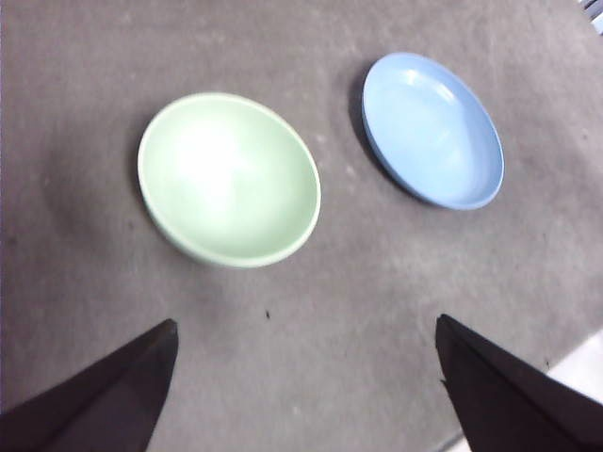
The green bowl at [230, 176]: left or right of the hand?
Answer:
Left.
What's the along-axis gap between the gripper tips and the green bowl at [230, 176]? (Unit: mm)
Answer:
250mm.
